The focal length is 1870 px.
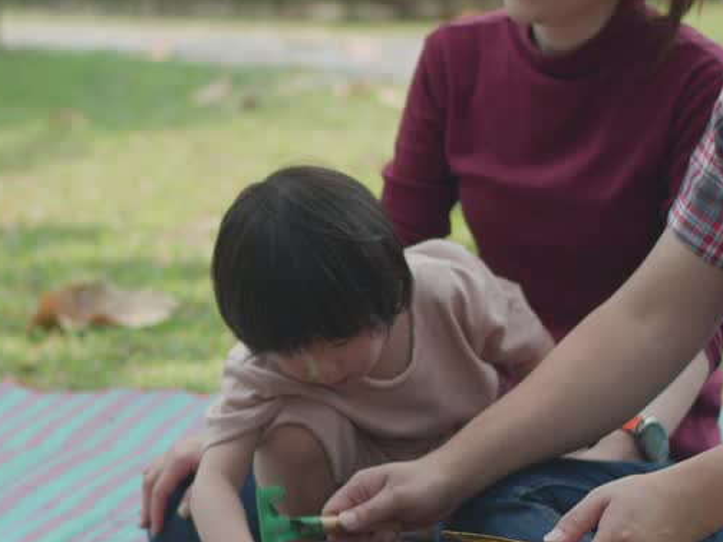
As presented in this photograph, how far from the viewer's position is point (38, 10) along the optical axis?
672 inches

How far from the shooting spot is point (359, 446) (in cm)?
279

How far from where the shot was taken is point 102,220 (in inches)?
247

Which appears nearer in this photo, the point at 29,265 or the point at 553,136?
the point at 553,136

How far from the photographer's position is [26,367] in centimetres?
454

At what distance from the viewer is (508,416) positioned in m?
2.50

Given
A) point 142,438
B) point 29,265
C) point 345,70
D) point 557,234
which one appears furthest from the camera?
point 345,70

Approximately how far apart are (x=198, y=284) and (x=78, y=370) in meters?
0.90

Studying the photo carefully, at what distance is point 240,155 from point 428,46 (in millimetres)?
4357

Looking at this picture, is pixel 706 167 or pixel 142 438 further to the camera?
pixel 142 438

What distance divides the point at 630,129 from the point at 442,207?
389 mm

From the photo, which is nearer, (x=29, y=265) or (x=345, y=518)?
(x=345, y=518)

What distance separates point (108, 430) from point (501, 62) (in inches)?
53.8

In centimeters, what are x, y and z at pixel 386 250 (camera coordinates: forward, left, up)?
(250, -3, 3)

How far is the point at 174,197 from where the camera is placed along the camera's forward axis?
21.8 ft

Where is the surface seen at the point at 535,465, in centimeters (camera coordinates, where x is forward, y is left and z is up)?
(252, -23, -26)

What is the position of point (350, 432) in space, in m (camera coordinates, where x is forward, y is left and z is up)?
(2.77, 0.02, -0.24)

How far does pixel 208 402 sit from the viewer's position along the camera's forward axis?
13.5ft

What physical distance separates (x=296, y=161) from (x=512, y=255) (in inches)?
172

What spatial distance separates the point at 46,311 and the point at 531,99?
2.22m

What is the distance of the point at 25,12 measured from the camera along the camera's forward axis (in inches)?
660

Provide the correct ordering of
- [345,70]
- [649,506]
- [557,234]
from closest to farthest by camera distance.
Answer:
1. [649,506]
2. [557,234]
3. [345,70]

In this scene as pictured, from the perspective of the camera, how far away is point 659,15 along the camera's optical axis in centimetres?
307
